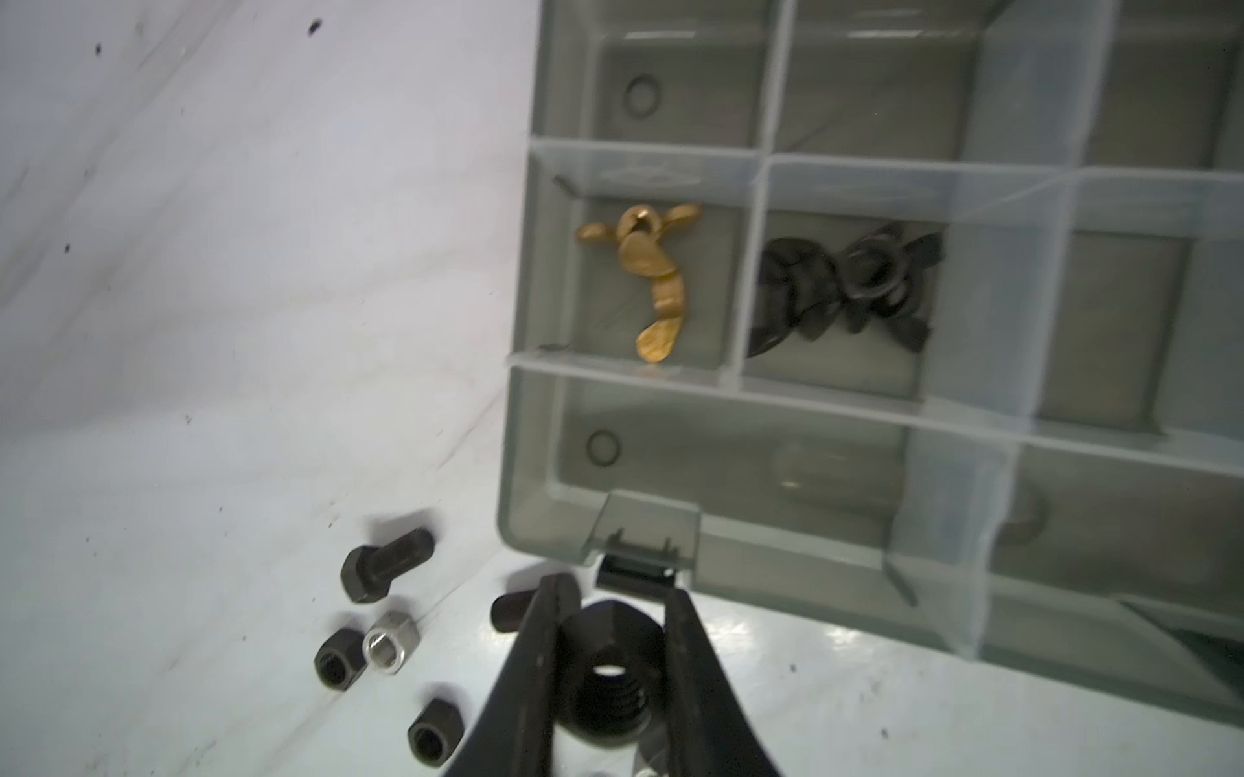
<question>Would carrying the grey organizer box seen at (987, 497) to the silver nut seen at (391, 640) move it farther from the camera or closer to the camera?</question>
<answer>Farther</answer>
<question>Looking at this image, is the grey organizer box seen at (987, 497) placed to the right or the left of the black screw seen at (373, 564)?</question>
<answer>Right</answer>
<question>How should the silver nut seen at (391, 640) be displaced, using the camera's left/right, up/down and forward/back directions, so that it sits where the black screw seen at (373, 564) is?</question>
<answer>Left: 0.1 cm, then up: 4.3 cm, then back: 1.5 cm</answer>
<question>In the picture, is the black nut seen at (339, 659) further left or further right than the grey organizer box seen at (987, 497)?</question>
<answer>Left</answer>
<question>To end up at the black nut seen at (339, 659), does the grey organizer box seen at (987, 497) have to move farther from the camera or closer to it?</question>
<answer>Farther</answer>
